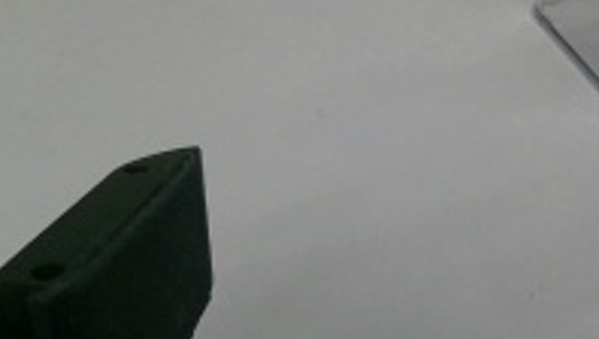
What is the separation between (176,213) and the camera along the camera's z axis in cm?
9.2

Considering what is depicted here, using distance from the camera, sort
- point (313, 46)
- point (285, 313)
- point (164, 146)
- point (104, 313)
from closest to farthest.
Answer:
point (104, 313) < point (285, 313) < point (164, 146) < point (313, 46)

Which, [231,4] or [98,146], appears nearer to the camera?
[98,146]

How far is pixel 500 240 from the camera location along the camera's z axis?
166mm

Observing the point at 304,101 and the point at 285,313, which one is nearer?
the point at 285,313

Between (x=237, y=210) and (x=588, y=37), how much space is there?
121mm

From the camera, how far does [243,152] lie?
185 millimetres

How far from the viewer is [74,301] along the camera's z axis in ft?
0.23

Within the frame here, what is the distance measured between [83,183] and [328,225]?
0.07 meters

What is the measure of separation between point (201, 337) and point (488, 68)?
11.9cm

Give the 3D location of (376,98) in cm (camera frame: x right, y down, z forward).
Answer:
(2.4, -2.1, 19.6)

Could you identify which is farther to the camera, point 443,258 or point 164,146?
point 164,146

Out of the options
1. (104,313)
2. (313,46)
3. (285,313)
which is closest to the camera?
(104,313)

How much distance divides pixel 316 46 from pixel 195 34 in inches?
1.49

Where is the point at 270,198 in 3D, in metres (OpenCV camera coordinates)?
(-0.007, 0.008, 0.177)

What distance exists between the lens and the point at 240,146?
0.19 m

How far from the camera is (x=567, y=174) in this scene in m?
0.18

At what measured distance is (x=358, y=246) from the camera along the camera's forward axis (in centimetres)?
16.7

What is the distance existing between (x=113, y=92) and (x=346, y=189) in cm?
7.4

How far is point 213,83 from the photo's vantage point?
0.20 m

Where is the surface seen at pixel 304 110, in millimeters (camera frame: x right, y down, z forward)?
(2, -17, 194)

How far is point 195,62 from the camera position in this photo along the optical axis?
0.678 ft

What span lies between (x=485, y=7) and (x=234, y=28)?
0.09 metres
